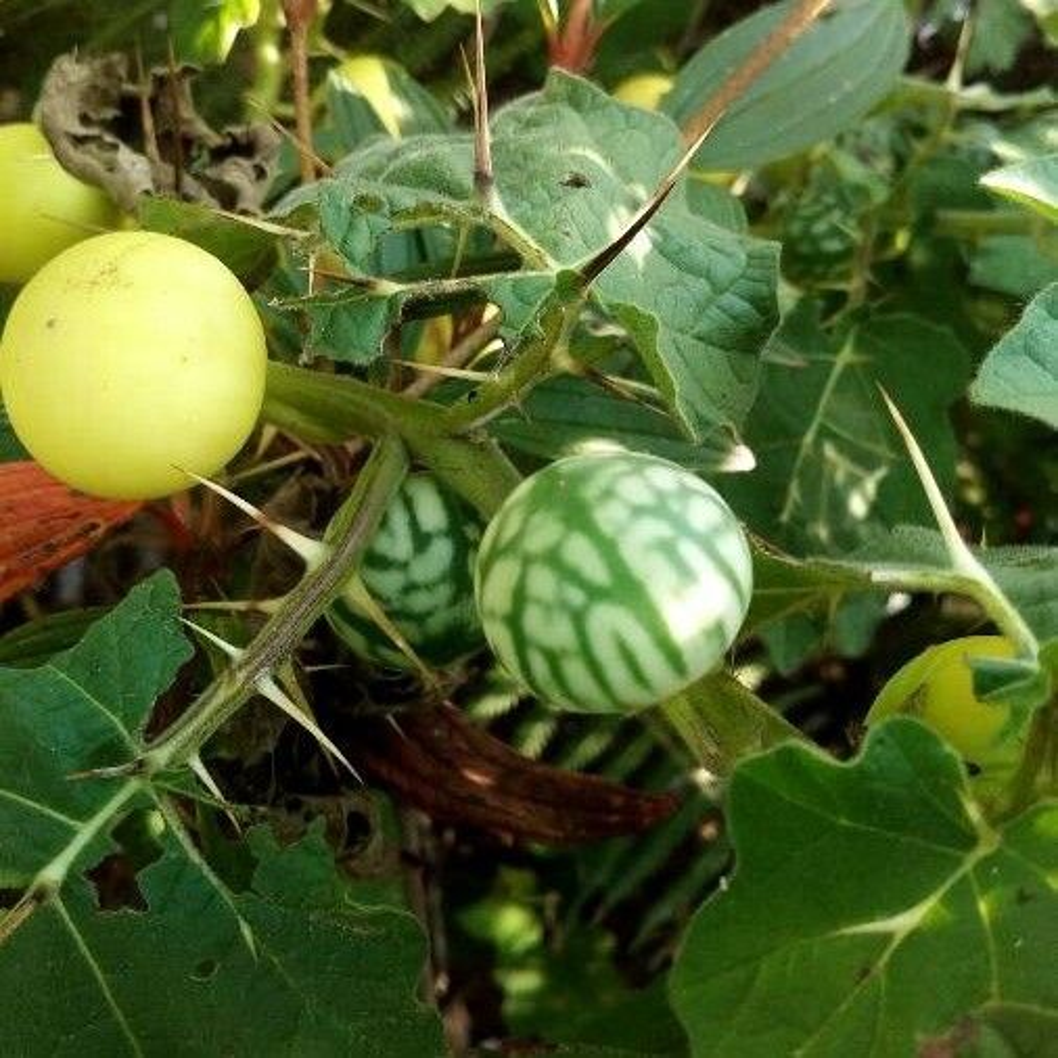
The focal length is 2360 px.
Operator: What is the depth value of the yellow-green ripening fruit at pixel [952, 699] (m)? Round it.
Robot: 0.25 m.
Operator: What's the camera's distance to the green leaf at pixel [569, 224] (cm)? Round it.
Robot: 25 cm.
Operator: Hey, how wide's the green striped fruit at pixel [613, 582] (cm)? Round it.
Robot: 3 cm.
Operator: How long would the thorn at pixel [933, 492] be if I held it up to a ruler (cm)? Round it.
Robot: 2 cm.
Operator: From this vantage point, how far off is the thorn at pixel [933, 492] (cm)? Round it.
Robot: 23 cm.
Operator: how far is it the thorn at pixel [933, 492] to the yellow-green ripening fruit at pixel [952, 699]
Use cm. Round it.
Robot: 3 cm.
